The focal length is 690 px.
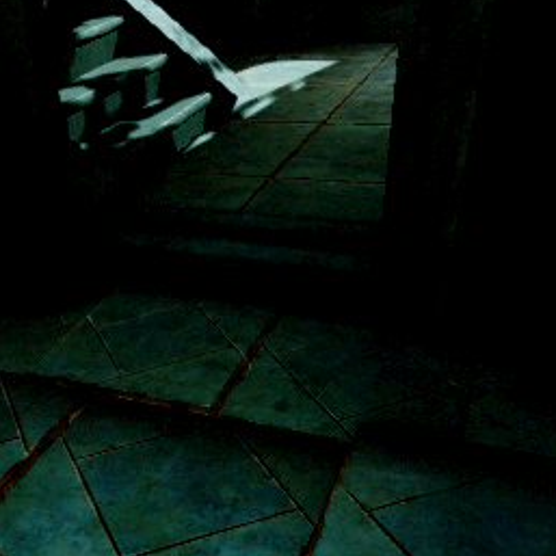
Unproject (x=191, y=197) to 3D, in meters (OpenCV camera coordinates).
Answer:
(-0.50, -0.42, 3.97)

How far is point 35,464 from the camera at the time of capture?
7.17 feet

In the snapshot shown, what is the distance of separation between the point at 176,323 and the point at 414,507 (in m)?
1.35

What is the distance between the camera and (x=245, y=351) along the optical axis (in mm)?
2714

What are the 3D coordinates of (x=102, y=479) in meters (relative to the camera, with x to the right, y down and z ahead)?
(-0.57, 0.65, 2.12)

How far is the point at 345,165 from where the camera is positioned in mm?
4343

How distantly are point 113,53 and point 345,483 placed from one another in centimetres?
391

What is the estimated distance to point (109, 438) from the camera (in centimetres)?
231

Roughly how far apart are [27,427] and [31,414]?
77 mm

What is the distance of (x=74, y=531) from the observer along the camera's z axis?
1913 mm

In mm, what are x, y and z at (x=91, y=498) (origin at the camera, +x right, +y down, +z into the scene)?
(-587, 692, 2041)

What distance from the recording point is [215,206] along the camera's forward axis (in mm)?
3838

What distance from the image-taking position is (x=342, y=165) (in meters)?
4.35

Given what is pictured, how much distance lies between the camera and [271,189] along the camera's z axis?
4.04 m

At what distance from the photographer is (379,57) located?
6.98 meters
